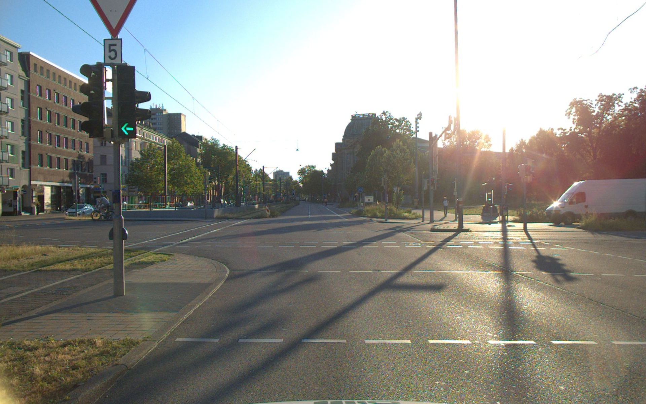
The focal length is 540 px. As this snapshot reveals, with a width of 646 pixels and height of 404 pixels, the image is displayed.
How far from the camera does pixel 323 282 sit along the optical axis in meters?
10.1

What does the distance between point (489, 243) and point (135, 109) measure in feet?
46.8

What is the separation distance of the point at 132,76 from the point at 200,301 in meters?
3.46

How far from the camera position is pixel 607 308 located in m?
7.89

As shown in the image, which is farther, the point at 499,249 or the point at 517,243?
the point at 517,243

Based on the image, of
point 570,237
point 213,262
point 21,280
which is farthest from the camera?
point 570,237

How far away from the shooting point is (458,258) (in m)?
14.4

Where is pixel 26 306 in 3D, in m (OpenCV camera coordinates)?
(-4.46, 1.51, 8.02)

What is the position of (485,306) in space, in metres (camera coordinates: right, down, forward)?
(2.32, 1.51, 7.99)

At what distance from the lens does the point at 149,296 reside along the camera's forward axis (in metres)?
8.56

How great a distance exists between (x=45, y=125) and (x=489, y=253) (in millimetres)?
76625

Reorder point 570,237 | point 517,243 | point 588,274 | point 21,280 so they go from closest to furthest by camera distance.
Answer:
point 21,280, point 588,274, point 517,243, point 570,237

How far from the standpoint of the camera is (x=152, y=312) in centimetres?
729

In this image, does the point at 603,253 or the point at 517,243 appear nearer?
the point at 603,253

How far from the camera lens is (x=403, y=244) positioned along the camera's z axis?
18623mm

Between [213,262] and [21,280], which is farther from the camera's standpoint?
[213,262]

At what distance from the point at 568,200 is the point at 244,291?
3064cm

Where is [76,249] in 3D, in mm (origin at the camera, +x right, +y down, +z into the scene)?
(-7821, 1511, 16904)

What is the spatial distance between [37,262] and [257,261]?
5537 mm

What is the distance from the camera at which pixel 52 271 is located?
12230mm

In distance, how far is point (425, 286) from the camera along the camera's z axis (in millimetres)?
9746

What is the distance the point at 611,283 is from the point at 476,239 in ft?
34.9

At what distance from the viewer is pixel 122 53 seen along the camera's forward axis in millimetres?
8536
